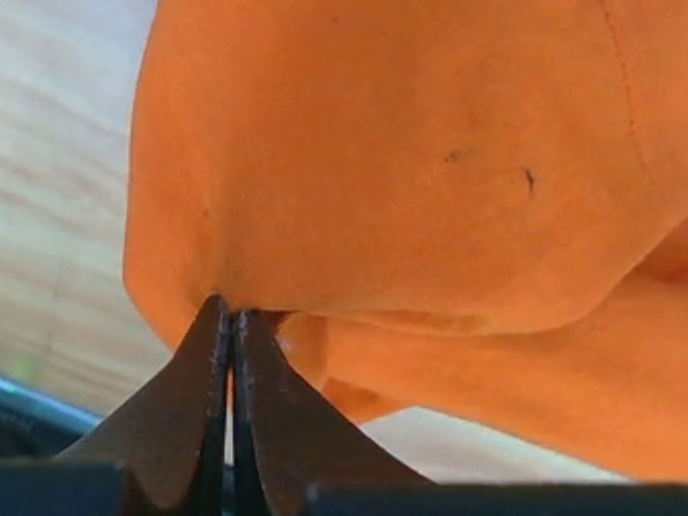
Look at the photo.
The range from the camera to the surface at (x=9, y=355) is 275 millimetres.
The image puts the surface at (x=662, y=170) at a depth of 203 millimetres.
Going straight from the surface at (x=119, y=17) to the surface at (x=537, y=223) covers 125 millimetres.
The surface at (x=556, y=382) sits 216 millimetres from the camera.
